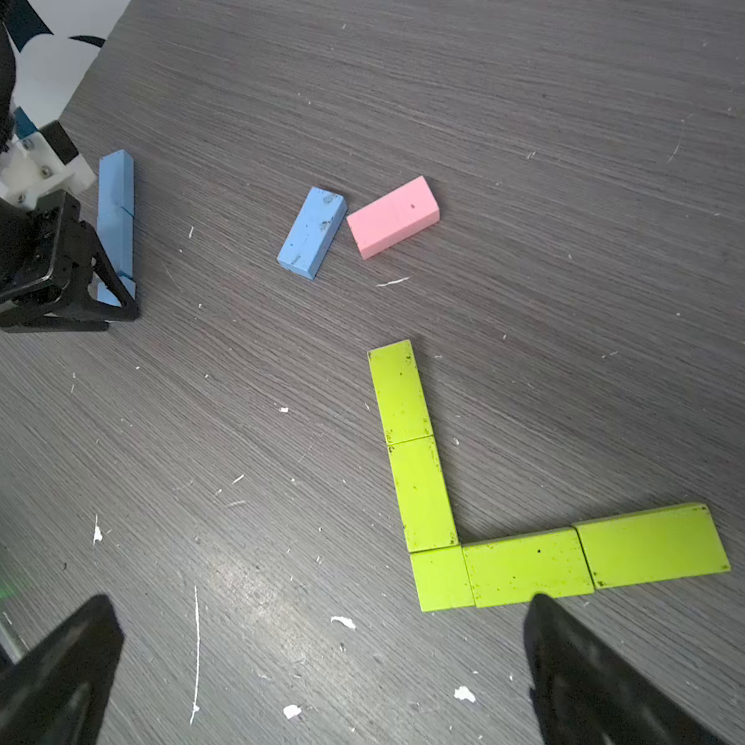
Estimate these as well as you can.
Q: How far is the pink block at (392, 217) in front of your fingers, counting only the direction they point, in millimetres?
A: 247 mm.
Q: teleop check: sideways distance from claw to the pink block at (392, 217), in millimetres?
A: Right by 41 mm.
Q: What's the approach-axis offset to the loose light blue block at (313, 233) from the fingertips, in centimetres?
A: 26.2 cm.
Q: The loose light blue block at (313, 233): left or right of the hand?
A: Left.
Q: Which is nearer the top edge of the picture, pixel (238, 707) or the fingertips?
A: The fingertips.
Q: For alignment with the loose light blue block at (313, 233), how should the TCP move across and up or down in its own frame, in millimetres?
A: Left by 15 mm and up by 37 mm.
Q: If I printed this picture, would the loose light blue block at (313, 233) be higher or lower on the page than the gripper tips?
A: Higher.
